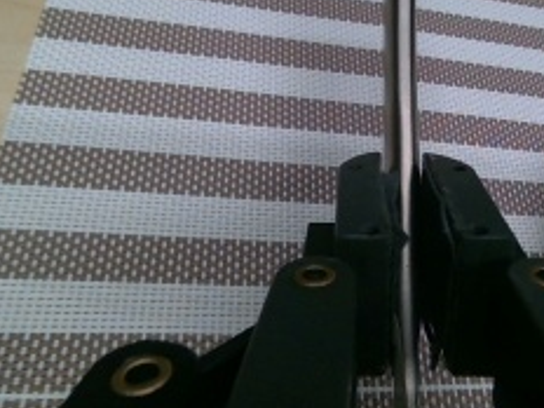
Which is nearest the camera out of pixel (376, 50) and pixel (137, 266)?
[a] pixel (137, 266)
[b] pixel (376, 50)
a
Looking at this photo, what's the depth of the striped woven placemat at (193, 116)?
[a] 14.3 cm
[b] 7.7 cm
[c] 26.7 cm
a
From the camera, how far is pixel (216, 50)?
[a] 3.3 cm
[b] 15.4 cm
[c] 7.1 cm
b
Taking pixel (148, 162) as the closer one, how much farther is pixel (139, 12)?
2.2 cm
Camera-to-pixel (41, 252) range?
[a] 5.9 cm
[b] 2.8 cm
[c] 12.4 cm
[d] 1.3 cm
c
